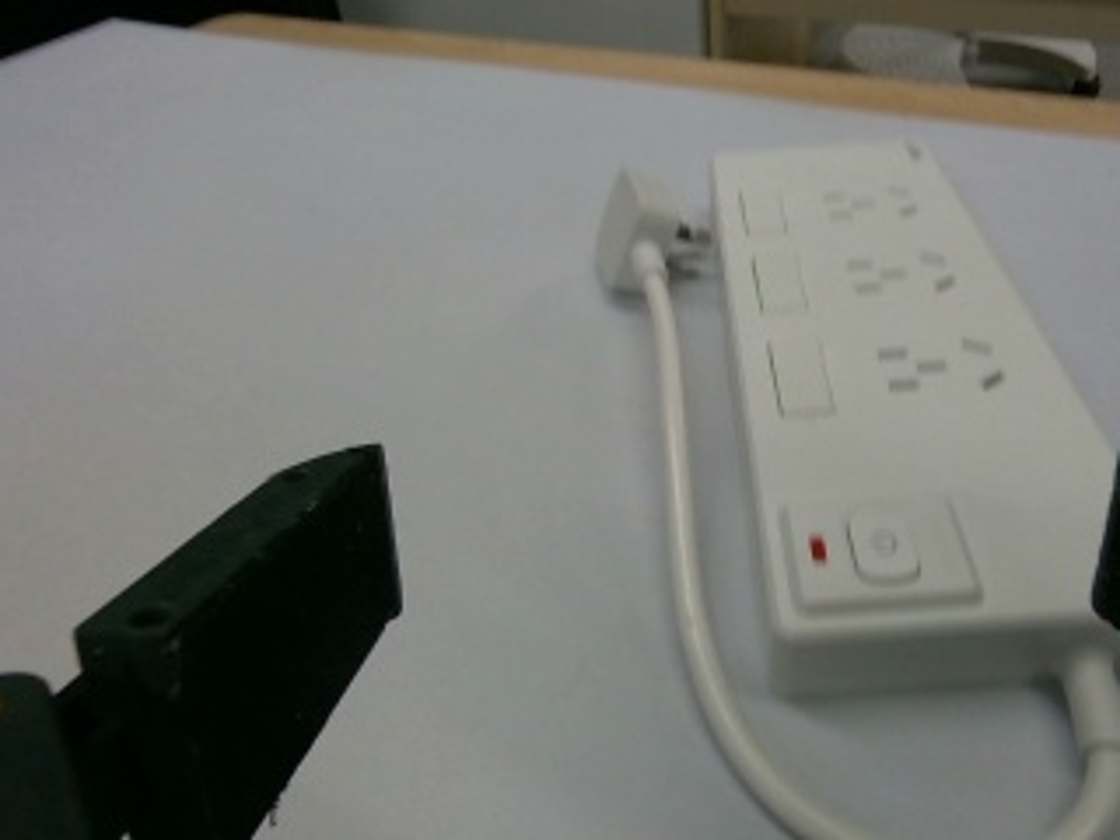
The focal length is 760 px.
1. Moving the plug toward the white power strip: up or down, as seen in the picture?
down
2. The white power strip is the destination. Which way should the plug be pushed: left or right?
right
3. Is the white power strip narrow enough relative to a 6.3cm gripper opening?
No
